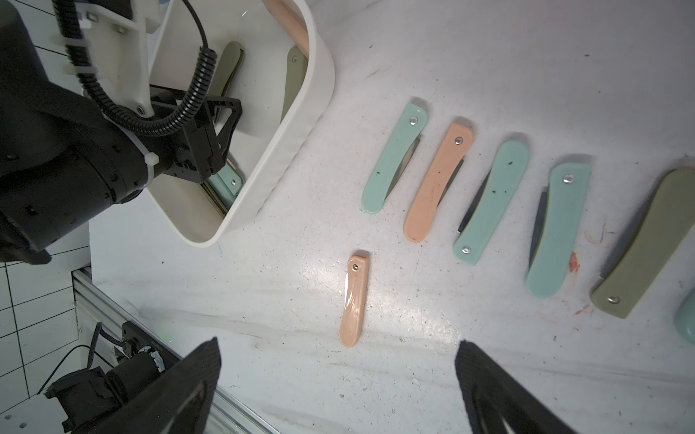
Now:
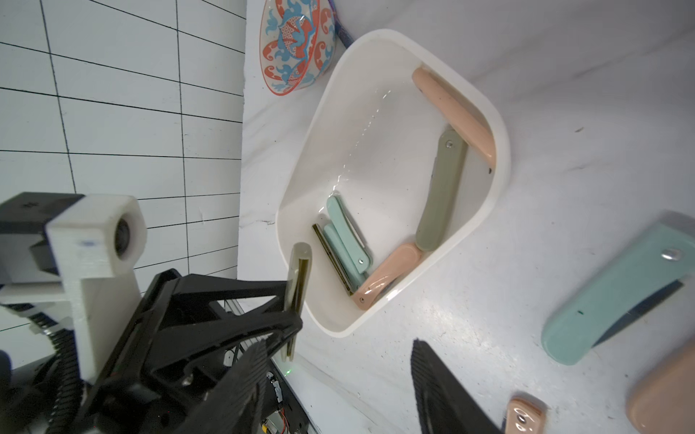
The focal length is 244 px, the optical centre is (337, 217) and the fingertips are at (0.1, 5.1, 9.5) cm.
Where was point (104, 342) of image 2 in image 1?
out of view
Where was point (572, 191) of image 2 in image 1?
[370, 91]
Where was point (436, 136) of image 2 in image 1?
[285, 54]
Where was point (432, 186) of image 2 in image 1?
[285, 99]
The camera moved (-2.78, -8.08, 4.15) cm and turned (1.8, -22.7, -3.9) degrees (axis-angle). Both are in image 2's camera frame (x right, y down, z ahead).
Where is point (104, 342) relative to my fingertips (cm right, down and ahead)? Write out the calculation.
Same point in image 1: out of view, so can't triangulate
Depth ≈ 12.9 cm
Right of the camera ≈ -12.3 cm
Down from the camera ≈ 6.2 cm
From the fingertips = (right, down, depth) - fingertips = (-12.3, 6.2, 12.9) - (0.1, 5.1, 9.5) = (-12.4, 1.1, 3.4) cm
Between the fingers? no
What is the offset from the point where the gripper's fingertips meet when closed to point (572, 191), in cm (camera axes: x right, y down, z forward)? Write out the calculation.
Same point in image 1: (370, 91)
Lens distortion: small, but non-square pixels can throw off triangulation
Depth ≈ 15.5 cm
Right of the camera ≈ 15.0 cm
Down from the camera ≈ -1.5 cm
From the fingertips = (right, down, depth) - fingertips = (15.0, -1.5, 15.5) - (0.1, 5.1, 9.5) = (14.9, -6.6, 6.0) cm
Between the fingers? no
